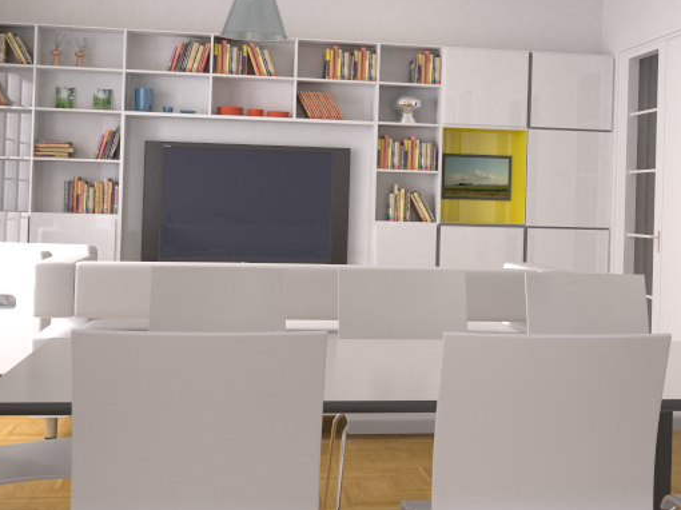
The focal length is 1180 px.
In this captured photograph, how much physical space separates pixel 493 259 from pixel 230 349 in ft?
25.2

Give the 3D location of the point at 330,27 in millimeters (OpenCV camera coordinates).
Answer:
(-86, -1924, 9980)

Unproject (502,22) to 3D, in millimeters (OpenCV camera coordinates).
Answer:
(1401, -2021, 10103)

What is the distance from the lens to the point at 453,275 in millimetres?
4401

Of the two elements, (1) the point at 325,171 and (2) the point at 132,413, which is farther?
(1) the point at 325,171

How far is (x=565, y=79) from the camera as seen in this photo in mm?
9788

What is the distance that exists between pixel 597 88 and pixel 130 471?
810 centimetres

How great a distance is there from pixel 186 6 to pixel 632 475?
26.4 feet

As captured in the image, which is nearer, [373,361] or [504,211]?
[373,361]

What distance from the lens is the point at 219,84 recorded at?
984 centimetres

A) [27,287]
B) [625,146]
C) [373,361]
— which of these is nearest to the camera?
[373,361]

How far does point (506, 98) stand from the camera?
9746mm

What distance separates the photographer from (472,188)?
10.1 m

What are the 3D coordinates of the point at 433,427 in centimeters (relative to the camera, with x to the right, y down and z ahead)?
(30, 56, 389)

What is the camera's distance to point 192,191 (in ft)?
32.1

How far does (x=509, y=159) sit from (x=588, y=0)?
1.60 m

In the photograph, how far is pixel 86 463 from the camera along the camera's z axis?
7.72 feet

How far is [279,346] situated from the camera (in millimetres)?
2288

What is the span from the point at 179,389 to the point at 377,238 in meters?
7.44

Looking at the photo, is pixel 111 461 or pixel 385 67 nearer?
pixel 111 461

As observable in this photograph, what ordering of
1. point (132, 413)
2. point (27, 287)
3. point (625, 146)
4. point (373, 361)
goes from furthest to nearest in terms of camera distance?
point (625, 146), point (27, 287), point (373, 361), point (132, 413)

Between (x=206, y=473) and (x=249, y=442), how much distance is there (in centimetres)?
10

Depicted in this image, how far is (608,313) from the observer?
174 inches
